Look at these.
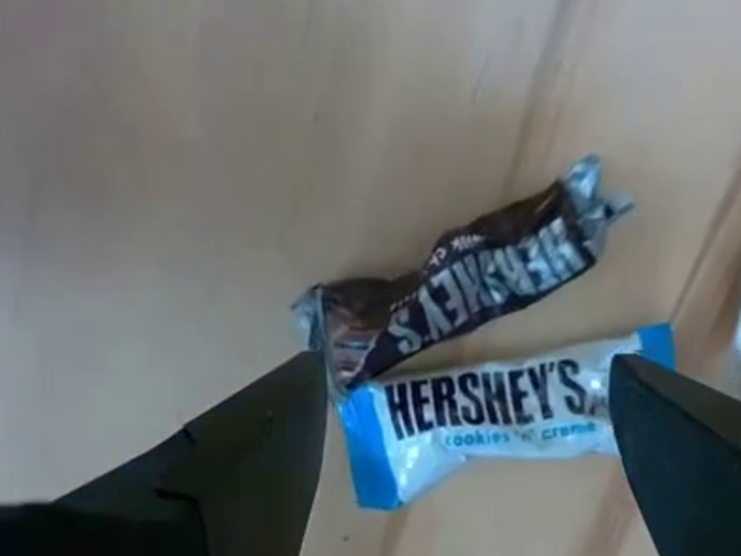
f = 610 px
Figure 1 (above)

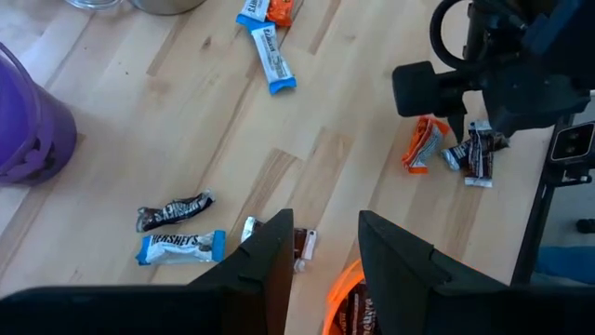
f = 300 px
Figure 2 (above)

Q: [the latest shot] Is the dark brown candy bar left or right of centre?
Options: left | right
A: left
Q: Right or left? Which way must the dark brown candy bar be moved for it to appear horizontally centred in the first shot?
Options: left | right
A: left
